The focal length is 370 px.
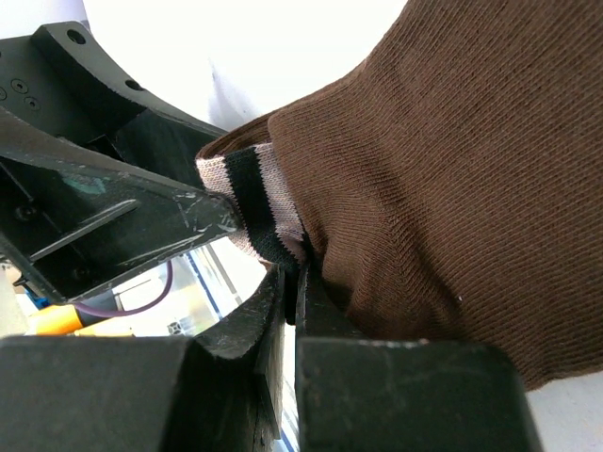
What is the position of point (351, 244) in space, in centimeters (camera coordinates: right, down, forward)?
(1.2, 0.6, 10.8)

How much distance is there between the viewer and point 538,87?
0.198 ft

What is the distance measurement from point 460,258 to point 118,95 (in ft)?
0.521

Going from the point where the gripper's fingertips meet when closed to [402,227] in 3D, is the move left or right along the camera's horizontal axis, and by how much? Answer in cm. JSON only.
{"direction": "right", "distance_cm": 2.8}

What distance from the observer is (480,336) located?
82 mm

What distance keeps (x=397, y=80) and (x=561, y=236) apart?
1.82 inches

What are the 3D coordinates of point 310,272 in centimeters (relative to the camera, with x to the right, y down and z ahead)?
(0.0, 1.7, 12.7)

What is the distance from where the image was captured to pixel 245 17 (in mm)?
142

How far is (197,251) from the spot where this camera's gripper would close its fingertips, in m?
0.241

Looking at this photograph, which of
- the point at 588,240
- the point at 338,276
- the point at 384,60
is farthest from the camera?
the point at 338,276

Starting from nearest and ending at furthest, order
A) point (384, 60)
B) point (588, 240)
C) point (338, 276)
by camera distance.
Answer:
point (588, 240)
point (384, 60)
point (338, 276)

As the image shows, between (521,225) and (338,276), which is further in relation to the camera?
(338,276)

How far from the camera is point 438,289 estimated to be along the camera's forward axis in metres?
0.088

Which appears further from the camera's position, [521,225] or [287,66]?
[287,66]

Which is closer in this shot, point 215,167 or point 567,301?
point 567,301

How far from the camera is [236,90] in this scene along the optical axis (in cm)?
17.0

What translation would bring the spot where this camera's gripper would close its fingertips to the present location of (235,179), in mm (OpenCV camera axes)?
(-20, -34, -21)

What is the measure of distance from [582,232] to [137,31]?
1.068 feet

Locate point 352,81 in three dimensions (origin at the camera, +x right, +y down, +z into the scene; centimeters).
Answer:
(1.1, -3.6, 9.4)

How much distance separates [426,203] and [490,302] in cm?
2.5

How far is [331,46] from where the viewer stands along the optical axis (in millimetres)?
107

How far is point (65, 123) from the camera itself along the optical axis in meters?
0.168

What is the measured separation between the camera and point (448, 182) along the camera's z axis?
0.261 ft

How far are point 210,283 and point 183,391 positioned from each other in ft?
1.145

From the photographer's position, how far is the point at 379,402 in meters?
0.030

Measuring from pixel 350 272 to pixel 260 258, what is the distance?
0.129 ft

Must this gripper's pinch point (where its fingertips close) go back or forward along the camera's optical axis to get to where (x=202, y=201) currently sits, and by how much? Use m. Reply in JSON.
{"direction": "back", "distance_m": 0.025}
